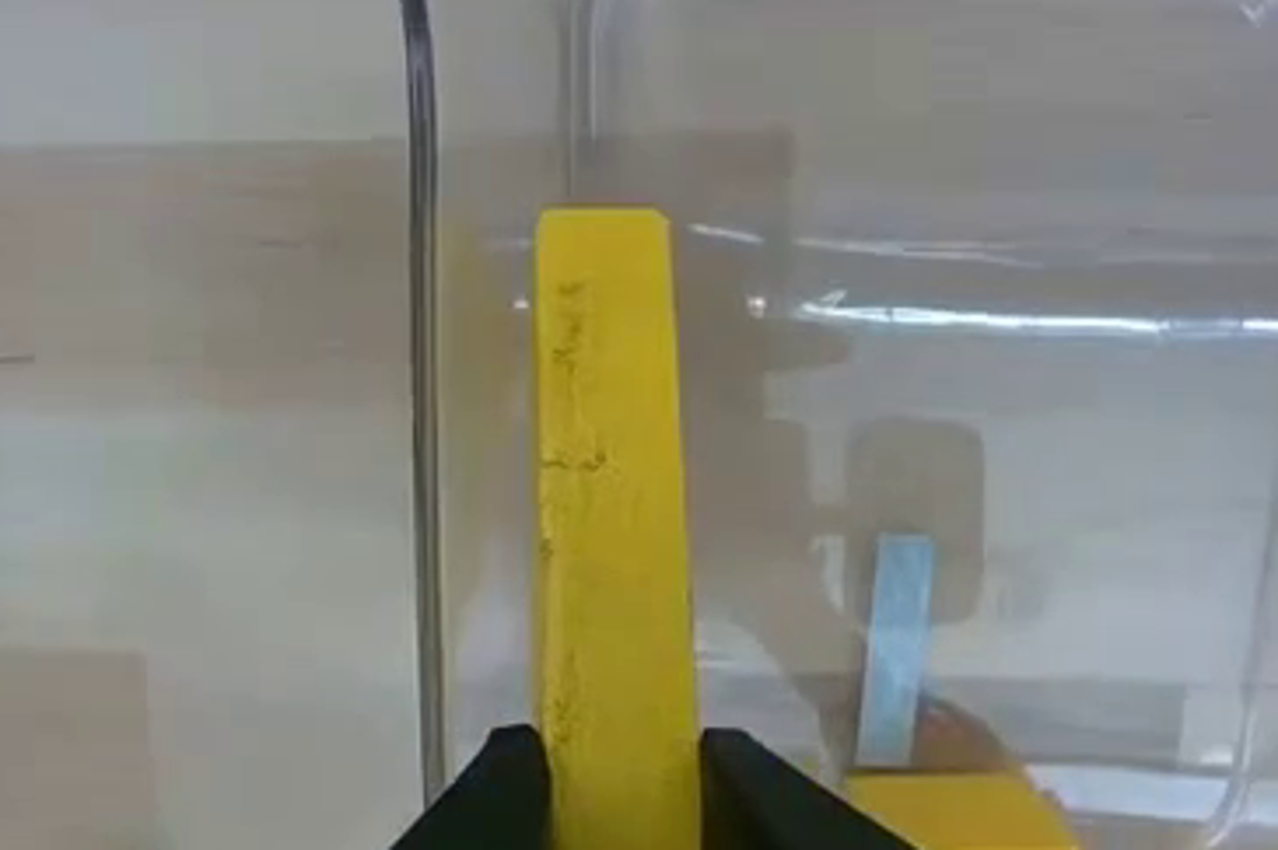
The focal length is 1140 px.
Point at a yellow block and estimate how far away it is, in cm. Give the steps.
Position in the image: (614, 599)
Edges: (536, 574), (686, 566)
Size in pixels = √((686 - 536)² + (574 - 566)²) = 150 px
Physical size ≈ 1.5 cm
Depth = focal length · physical size / size in pixels = 1140 · 1.5 / 150 = 11.4 cm
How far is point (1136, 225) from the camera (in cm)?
17.7
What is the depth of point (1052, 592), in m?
0.189
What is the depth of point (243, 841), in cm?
21.3
